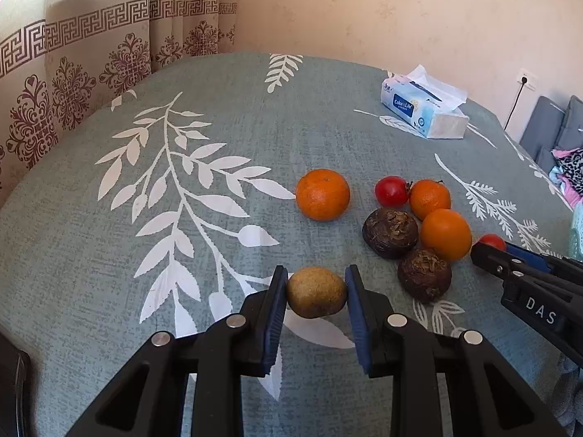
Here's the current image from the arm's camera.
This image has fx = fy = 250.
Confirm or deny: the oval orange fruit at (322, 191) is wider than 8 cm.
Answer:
Nope.
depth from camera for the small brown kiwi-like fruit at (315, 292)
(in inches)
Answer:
Around 4.0 in.
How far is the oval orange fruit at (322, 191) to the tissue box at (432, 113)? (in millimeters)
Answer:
About 224 mm apart.
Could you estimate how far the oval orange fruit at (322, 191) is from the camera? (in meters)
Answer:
Approximately 0.173 m.
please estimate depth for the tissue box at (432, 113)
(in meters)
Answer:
0.295 m from the camera.
